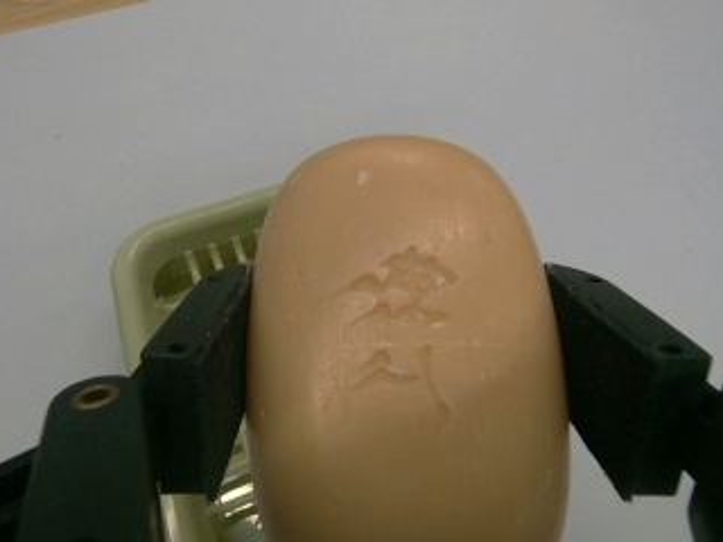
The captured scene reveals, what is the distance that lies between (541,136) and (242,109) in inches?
5.80

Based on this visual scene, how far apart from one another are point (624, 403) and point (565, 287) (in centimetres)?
2.2

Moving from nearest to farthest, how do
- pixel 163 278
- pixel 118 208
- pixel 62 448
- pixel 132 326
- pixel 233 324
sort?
pixel 62 448 < pixel 233 324 < pixel 132 326 < pixel 163 278 < pixel 118 208

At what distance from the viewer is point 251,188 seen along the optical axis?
21.7 centimetres

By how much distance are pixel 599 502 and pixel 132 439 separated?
6.26 inches

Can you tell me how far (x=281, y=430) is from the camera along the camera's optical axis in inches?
2.86

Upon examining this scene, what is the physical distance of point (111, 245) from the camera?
19.9cm

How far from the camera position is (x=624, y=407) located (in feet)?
0.24

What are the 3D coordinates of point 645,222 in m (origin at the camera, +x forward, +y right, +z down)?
(0.220, 0.125, -0.022)

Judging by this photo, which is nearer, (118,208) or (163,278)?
(163,278)

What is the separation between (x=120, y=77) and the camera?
0.25 metres

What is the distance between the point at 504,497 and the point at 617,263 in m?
0.17

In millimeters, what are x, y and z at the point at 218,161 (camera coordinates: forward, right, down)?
(224, -66, -51)

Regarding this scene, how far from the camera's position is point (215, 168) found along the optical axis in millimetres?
222

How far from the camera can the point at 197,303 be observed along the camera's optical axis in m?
0.08

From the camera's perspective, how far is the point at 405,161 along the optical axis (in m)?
0.09

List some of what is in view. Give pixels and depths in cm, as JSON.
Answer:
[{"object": "pale green soap dish", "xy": [163, 265], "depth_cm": 17.1}, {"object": "peach soap bar", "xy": [410, 348], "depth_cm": 7.3}]

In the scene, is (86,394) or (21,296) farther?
(21,296)
